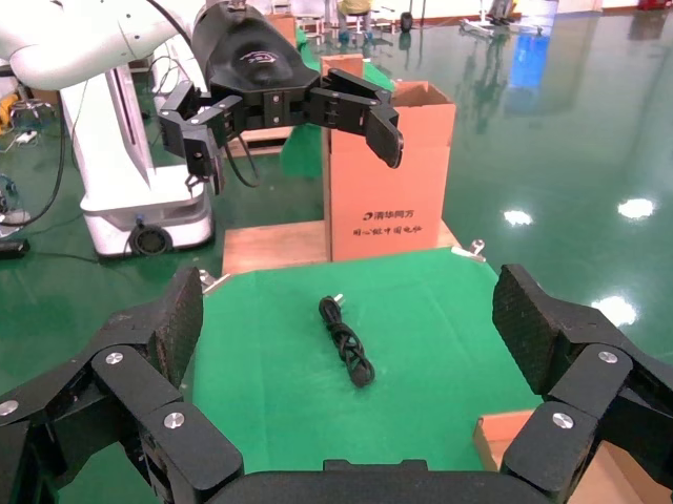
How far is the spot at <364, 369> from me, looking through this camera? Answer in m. Somewhere near 0.719m.
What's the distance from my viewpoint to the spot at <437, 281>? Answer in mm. About 917mm from the camera.
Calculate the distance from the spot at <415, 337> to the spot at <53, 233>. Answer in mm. It's about 2601mm.
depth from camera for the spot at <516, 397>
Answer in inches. It's roughly 26.8in from the lens.
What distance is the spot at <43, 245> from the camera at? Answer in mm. 2543mm.
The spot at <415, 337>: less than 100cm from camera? yes
